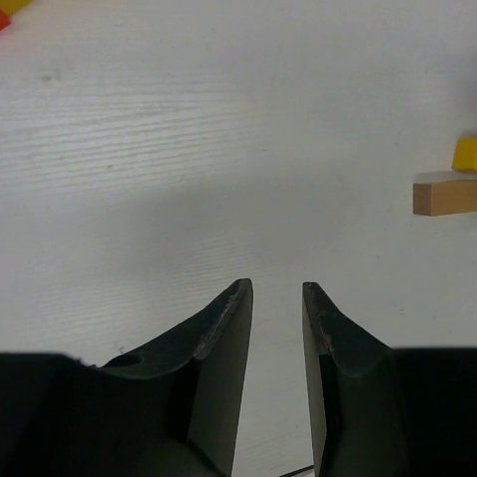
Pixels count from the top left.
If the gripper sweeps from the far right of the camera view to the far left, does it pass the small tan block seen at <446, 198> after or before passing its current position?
before
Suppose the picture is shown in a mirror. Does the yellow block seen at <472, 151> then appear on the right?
no
